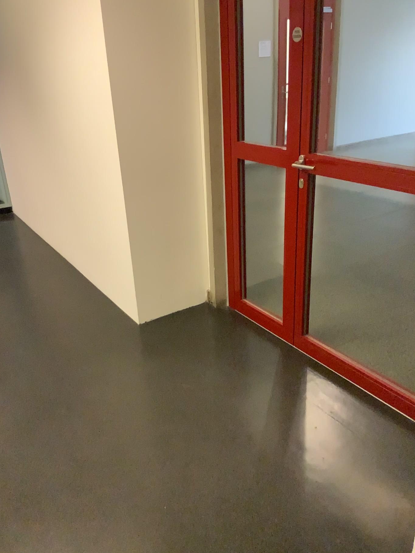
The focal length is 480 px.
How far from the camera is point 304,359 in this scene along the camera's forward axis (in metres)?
2.65

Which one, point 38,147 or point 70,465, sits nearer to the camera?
point 70,465

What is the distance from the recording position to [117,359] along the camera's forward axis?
2.74m

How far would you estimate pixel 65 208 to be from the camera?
3802 mm

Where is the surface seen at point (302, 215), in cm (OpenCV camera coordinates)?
(48, -31, 244)

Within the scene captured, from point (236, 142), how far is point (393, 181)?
1035 mm

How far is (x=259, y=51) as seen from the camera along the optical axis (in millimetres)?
2894

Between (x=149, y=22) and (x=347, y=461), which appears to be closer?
(x=347, y=461)

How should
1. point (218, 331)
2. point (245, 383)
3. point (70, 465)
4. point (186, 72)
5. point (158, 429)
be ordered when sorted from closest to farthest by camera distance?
point (70, 465) → point (158, 429) → point (245, 383) → point (186, 72) → point (218, 331)

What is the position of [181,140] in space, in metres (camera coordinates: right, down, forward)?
(-0.15, -0.81, 2.85)

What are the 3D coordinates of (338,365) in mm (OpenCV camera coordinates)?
(676, 460, 2510)

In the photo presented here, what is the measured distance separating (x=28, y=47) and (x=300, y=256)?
2605mm

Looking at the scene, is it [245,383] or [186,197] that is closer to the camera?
[245,383]

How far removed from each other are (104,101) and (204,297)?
1391 millimetres

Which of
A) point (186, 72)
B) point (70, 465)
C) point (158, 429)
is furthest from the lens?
point (186, 72)

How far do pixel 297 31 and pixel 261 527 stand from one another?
6.71 feet

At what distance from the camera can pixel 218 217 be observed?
9.82 feet

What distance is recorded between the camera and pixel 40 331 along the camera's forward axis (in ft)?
10.1

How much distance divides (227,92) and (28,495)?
7.16 ft

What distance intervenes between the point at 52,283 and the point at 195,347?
1.52 metres

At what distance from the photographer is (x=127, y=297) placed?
311 cm

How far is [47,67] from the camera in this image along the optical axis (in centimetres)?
330

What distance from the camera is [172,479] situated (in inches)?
76.0
